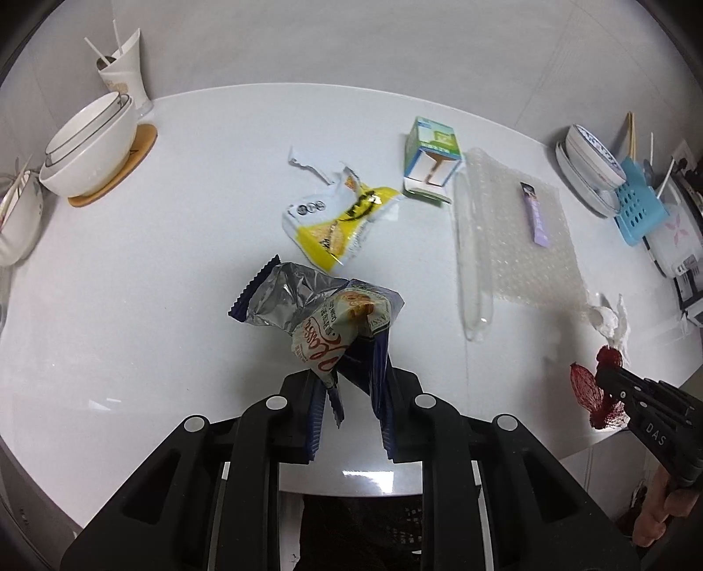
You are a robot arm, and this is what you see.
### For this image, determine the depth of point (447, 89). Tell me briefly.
Point (447, 89) sits about 35.3 centimetres away.

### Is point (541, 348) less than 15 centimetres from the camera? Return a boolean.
false

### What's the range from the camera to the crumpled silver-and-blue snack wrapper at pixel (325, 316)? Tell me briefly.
Approximately 10.0 centimetres.

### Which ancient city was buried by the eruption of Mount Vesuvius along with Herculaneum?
Pompeii

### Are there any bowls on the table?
Yes, there are.

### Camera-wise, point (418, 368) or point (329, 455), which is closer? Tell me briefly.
That's point (329, 455).

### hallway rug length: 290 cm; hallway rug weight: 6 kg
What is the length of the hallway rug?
290 cm

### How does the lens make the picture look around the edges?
It has a wide-angle look, with the edges curved and the corners darkened.

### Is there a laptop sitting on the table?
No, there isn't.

